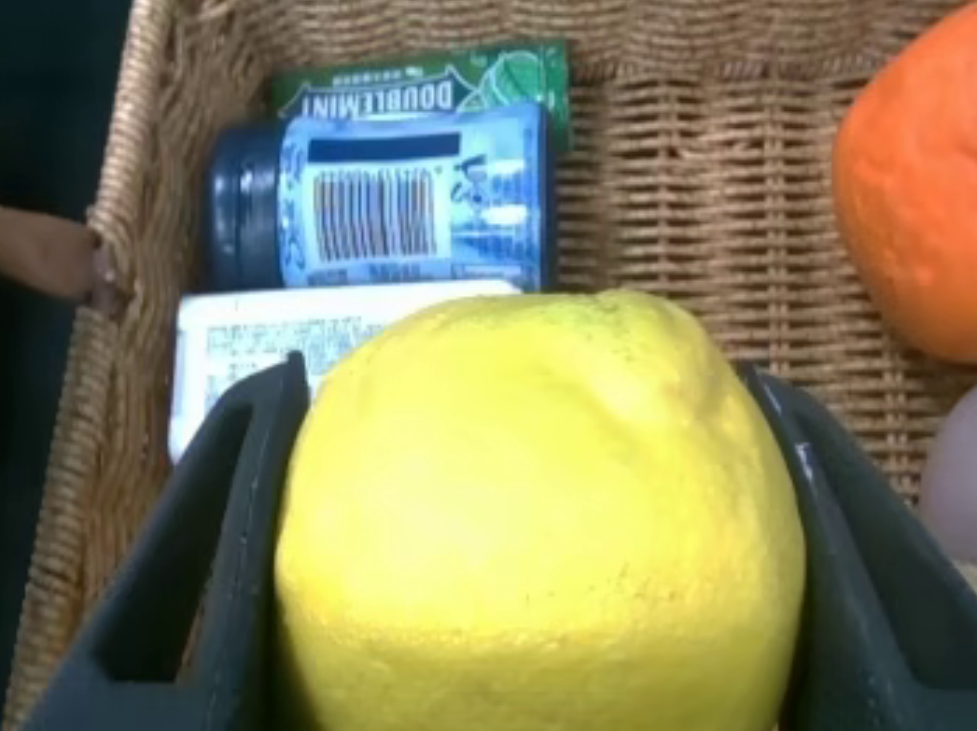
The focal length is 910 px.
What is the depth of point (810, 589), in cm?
10.0
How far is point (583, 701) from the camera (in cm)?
8.9
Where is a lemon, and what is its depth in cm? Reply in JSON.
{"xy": [541, 544], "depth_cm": 8.8}
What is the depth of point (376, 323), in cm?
19.9
